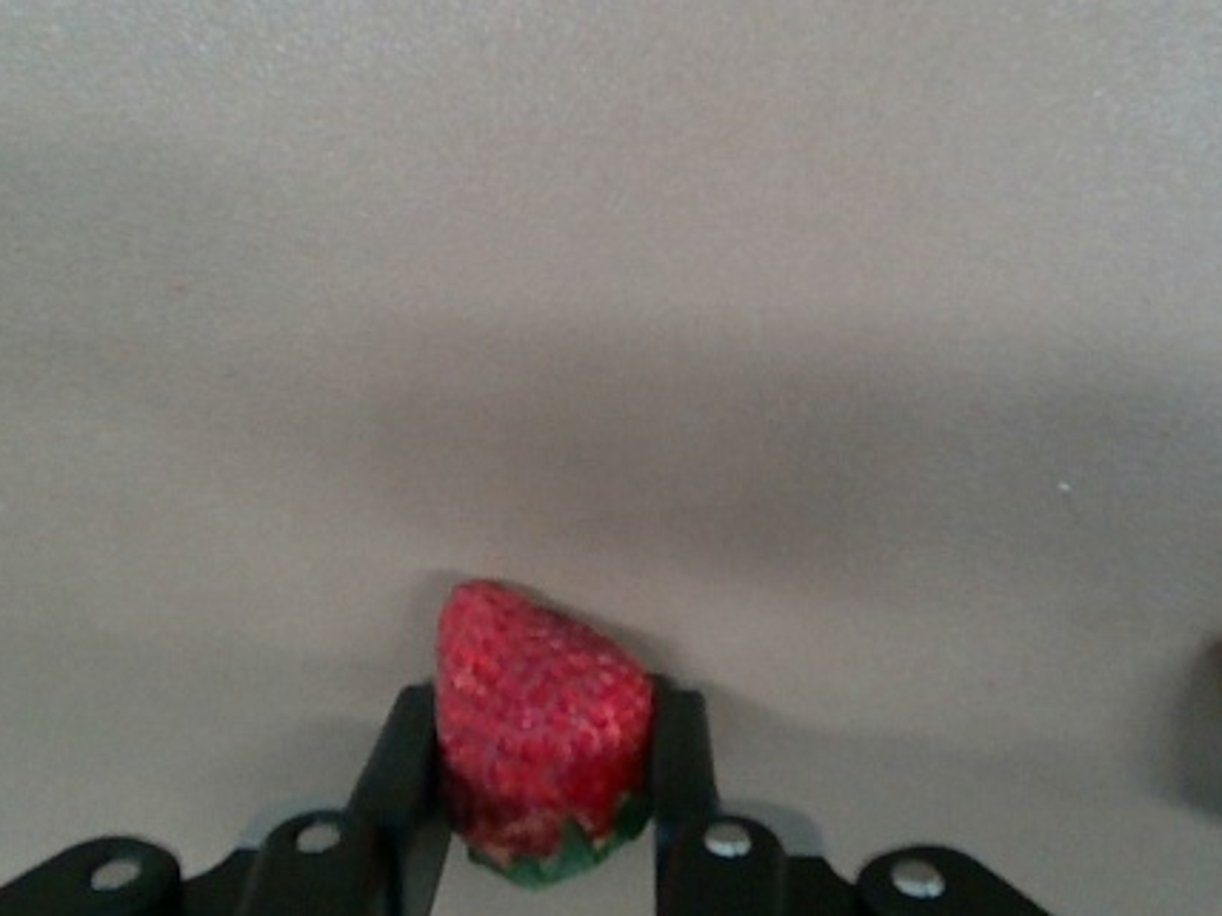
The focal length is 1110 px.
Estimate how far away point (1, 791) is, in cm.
16.2
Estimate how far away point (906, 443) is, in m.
0.15
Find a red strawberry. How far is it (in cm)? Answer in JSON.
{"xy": [543, 700], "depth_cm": 13.7}
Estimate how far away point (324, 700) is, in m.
0.16
